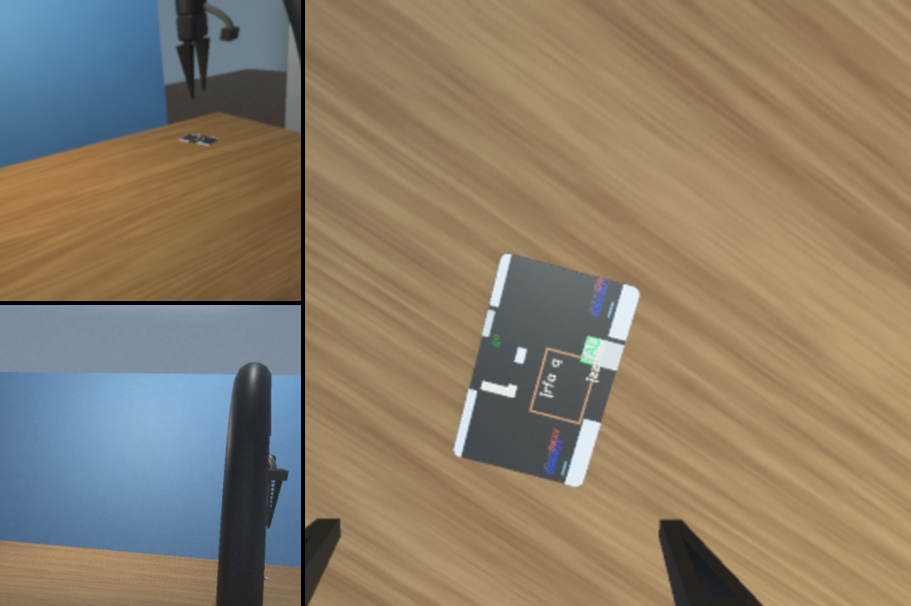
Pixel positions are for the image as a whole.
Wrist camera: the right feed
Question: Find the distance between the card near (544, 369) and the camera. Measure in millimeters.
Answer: Its depth is about 234 mm.

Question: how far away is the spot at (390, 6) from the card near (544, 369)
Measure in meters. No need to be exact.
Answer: Looks like 0.14 m.

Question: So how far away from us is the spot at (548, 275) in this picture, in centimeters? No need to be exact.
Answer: Maybe 23 cm.

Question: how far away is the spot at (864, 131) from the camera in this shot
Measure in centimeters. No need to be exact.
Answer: I'd estimate 22 cm.

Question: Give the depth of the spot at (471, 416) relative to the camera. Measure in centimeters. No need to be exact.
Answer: Close to 24 cm.

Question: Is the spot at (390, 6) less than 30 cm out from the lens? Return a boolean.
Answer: true

